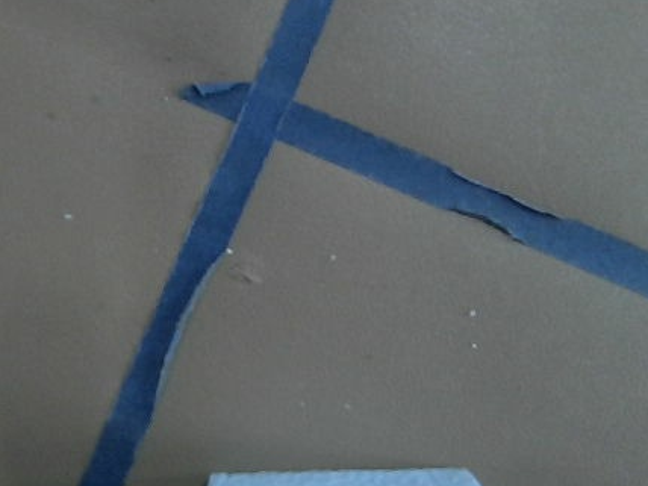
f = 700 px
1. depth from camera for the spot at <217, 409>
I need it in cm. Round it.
16 cm.
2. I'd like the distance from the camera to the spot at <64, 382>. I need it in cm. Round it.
16 cm.
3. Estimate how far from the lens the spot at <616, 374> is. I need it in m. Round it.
0.17 m.
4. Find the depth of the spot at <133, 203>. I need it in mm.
161 mm.
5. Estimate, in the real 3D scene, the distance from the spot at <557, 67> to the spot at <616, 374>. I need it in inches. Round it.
3 in.
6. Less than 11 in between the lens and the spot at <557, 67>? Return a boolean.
True
